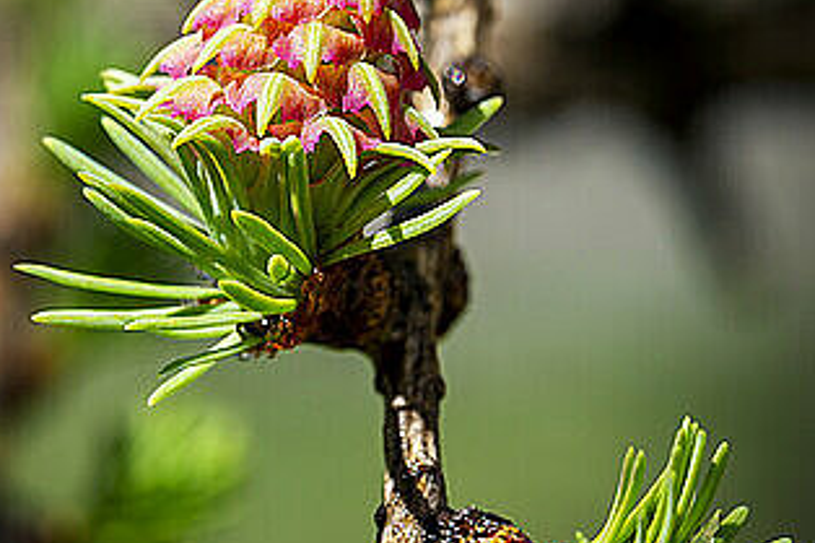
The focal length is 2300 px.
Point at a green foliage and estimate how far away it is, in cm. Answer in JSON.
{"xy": [240, 219], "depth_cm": 9.4}
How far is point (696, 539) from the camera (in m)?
0.095
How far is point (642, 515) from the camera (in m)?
0.094
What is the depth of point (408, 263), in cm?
10.1
